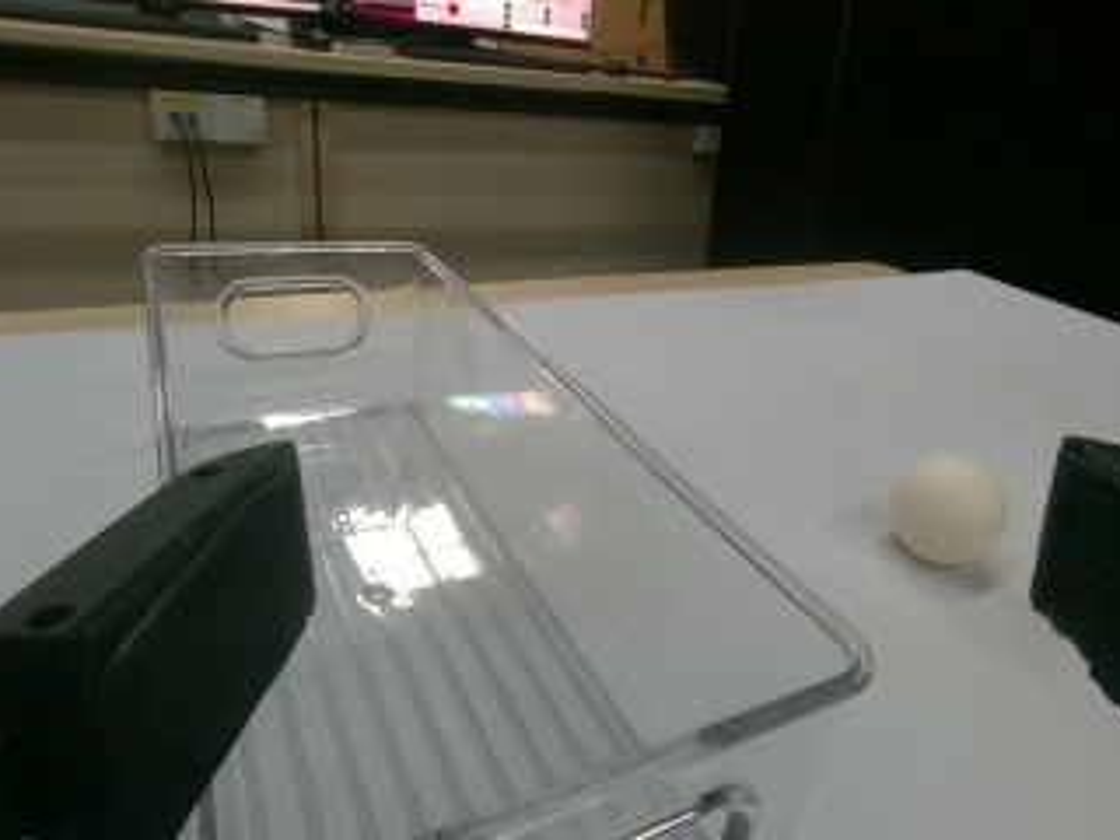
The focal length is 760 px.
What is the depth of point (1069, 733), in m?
0.215
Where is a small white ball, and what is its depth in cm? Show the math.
Location: (946, 502)
Endpoints: (894, 511), (1006, 511)
Size in pixels = 1006 - 894 = 112 px
Actual size ≈ 3.7 cm
Depth = focal length * actual size / size in pixels = 760 * 3.7 / 112 = 25.1 cm
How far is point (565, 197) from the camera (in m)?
1.718
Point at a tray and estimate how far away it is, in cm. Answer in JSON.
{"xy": [572, 673], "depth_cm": 21.3}
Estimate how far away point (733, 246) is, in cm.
149.7
